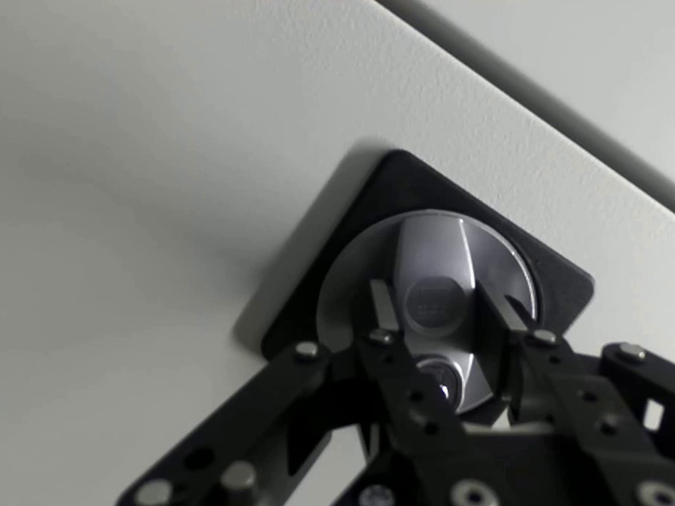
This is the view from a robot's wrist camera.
1. Need depth of the round dish seen at <349, 282> from the camera. In cm, please. Leave out the unit.
16.5
2. Could you estimate how far point <167, 174> is from the camera (cm)? Leave out the unit.
16.2
3. How far is the silver turn handle seen at <435, 256> from where the picture was taken (cm)? Leave out the unit.
15.8
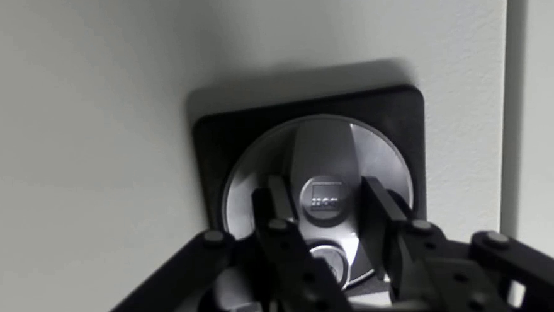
4. Need depth of the square black plate seen at <238, 127> from the camera. In cm, please. Leave out the unit.
15.8
5. Could you estimate how far the round disc seen at <386, 154> is from the camera (cm)? Leave out the unit.
16.6
6. How far is the handle seen at <326, 167> from where the picture was taken (cm)? Leave out the unit.
16.0
